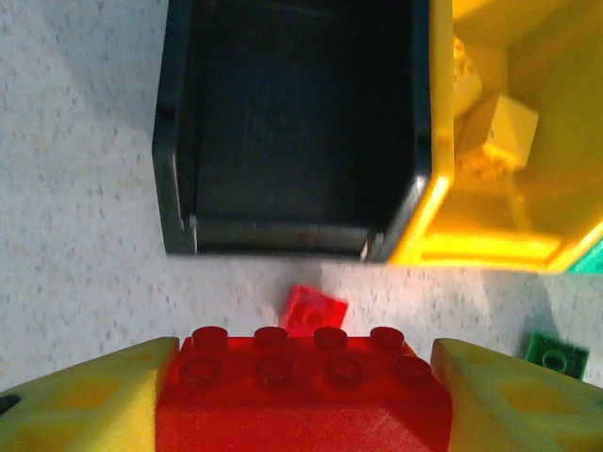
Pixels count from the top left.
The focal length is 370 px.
Along the optical axis, the black bin located at (284, 236) is offset behind the big red brick located at (301, 372) by 10.9 centimetres.
Along the optical axis, the yellow bin located at (490, 249) is offset behind the surface at (451, 439) by 13.1 centimetres.
Along the optical axis, the surface at (350, 109) is offset behind the surface at (89, 338) by 4.3 centimetres.
Along the optical axis, the surface at (368, 97) is offset behind the surface at (373, 396) by 14.8 centimetres.
The camera depth at the table located at (86, 236) is 20.6 centimetres.
